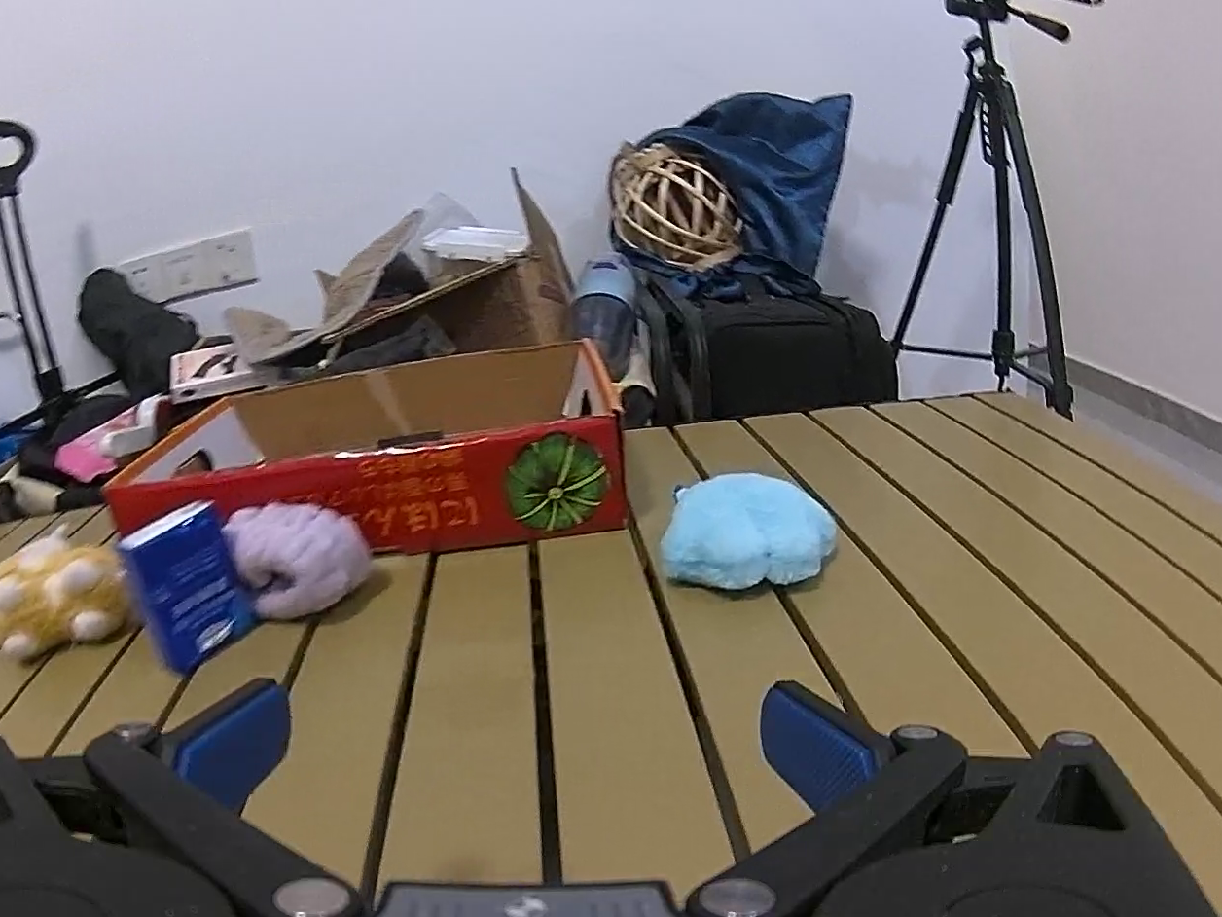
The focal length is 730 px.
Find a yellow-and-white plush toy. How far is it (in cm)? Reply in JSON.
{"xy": [53, 593], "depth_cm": 35.7}
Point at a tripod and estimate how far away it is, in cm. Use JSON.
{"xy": [988, 100], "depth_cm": 73.7}
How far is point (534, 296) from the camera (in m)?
0.757
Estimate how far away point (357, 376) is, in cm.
61.7
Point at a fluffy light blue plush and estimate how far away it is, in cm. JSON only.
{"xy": [739, 531], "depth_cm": 33.7}
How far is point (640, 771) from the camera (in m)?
0.245
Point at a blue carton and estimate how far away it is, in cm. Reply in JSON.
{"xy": [194, 602], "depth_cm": 33.7}
